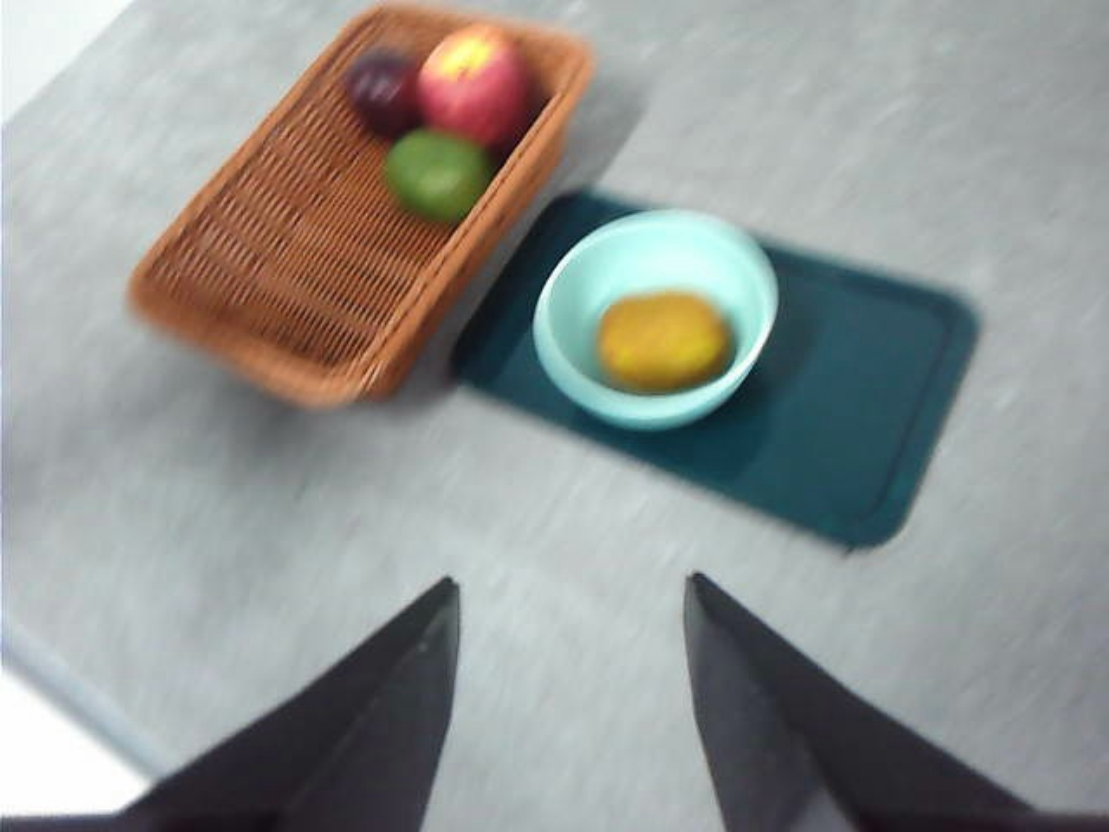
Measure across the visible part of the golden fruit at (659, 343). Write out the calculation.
True span ≈ 7.1 cm
Opposite edges: (596, 343), (732, 343)
Span in the image = 732 − 596 = 136 px
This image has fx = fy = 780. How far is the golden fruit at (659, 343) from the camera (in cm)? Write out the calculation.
Depth = focal length × true span ÷ span in the image = 780 × 7.1 ÷ 136 = 40.7 cm
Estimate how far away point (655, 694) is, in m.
0.367
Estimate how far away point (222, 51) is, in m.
0.672
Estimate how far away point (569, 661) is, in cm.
38.1
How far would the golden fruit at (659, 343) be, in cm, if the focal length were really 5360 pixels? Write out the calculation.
Depth = focal length × true span ÷ span in the image = 5360 × 7.1 ÷ 136 = 279.8 cm
